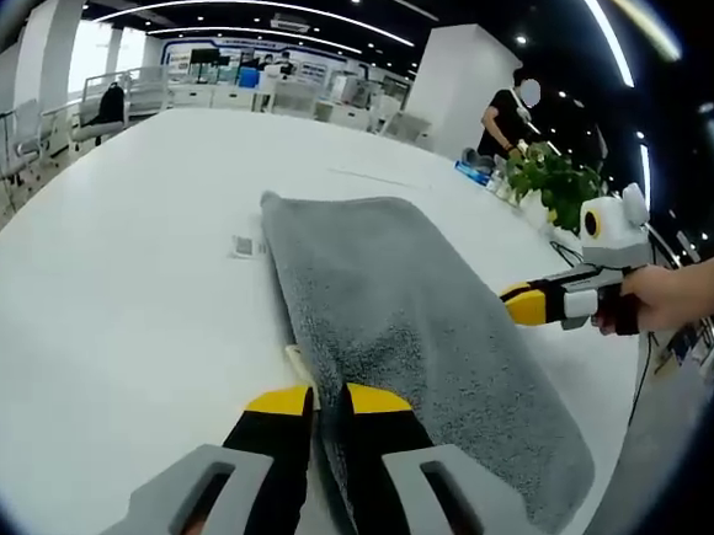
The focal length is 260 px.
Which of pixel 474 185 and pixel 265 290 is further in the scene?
pixel 474 185

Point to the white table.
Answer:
(113, 301)

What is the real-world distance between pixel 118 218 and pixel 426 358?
0.921 ft

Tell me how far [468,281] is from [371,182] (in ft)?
0.897

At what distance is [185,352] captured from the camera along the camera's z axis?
0.113 metres

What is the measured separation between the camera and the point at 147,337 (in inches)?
4.24

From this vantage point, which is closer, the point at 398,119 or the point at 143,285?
the point at 143,285

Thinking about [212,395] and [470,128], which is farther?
[470,128]

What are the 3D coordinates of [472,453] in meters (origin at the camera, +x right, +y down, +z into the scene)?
(0.060, 0.093, 0.097)

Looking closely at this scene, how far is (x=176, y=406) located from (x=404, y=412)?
0.340 feet

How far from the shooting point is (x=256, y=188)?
0.281m

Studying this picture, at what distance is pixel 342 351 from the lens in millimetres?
126

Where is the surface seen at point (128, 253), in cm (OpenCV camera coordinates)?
(-17.4, -1.1, 14.3)

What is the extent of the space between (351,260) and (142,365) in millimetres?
151

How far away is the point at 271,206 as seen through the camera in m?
0.215

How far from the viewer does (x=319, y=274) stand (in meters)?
0.162

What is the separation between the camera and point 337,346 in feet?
0.419

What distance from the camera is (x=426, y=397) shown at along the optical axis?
0.390ft
